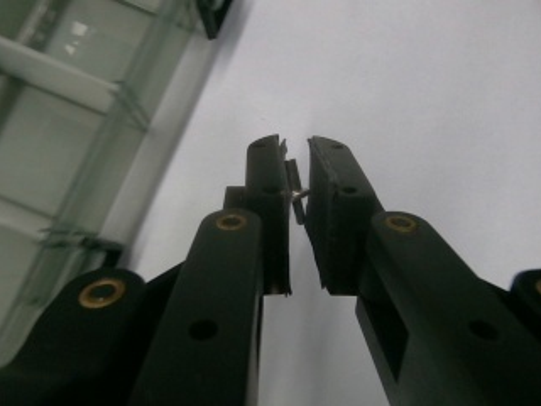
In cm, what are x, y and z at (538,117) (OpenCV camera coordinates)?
(12.6, -4.0, 17.0)

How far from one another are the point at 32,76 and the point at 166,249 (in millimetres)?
82

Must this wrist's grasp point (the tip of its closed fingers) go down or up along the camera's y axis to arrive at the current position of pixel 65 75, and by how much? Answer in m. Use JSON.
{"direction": "up", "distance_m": 0.037}

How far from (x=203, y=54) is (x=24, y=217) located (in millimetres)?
99

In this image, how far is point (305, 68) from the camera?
0.163 m

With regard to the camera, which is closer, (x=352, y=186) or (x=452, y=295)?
(x=452, y=295)

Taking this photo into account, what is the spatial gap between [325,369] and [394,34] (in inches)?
5.95

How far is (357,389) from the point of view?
0.486 feet

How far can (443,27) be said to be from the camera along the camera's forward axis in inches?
6.75

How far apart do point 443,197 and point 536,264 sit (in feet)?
0.171

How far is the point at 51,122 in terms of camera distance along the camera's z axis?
150 mm

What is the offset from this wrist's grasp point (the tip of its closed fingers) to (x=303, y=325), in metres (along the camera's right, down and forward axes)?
(0.008, 0.054, 0.041)

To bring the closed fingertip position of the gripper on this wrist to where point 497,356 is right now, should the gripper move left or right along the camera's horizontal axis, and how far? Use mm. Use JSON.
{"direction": "right", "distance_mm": 25}

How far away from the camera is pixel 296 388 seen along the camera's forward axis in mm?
146

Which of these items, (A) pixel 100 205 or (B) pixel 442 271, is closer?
(B) pixel 442 271

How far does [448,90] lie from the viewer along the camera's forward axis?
0.168 m

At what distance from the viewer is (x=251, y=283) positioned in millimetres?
64

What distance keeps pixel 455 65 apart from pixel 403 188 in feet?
0.215

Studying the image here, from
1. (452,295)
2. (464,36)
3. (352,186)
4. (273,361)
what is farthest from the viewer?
(464,36)

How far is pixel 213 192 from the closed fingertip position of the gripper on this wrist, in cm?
5.4

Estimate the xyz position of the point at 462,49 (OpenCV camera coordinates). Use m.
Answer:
(0.090, -0.072, 0.171)

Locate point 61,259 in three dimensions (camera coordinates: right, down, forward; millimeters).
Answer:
(-63, 17, 111)

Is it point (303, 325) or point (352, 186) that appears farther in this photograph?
point (303, 325)

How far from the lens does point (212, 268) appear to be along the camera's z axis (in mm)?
68

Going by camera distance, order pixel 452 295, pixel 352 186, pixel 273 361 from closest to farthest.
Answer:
pixel 452 295 < pixel 352 186 < pixel 273 361

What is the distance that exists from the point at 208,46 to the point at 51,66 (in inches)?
2.63

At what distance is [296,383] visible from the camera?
14.6 centimetres
